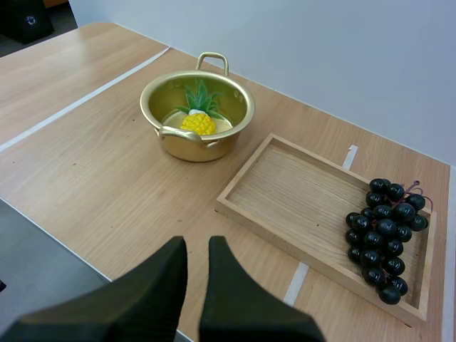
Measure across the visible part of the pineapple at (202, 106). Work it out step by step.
Real size ≈ 6.4 cm
Edges: (179, 110), (217, 105)
Size in pixels = √((217 - 179)² + (110 - 105)²) = 38 px
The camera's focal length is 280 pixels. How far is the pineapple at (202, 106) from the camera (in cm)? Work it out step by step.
Distance from the camera = focal length × real size / size in pixels = 280 × 6.4 / 38 = 47.2 cm
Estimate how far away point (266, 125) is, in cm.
49.6
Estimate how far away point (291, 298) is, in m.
0.309
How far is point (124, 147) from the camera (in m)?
0.428
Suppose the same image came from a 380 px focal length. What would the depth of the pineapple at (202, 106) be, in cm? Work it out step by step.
Distance from the camera = focal length × real size / size in pixels = 380 × 6.4 / 38 = 64.0 cm
